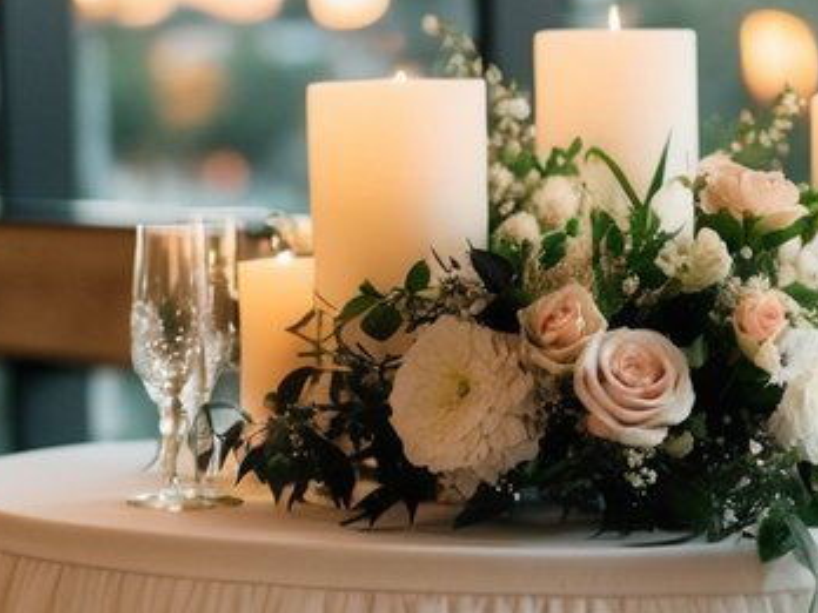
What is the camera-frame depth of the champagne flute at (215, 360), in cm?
245.5
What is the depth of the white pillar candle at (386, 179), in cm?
229.7
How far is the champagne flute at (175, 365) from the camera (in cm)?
243.4
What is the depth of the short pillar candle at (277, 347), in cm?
245.1
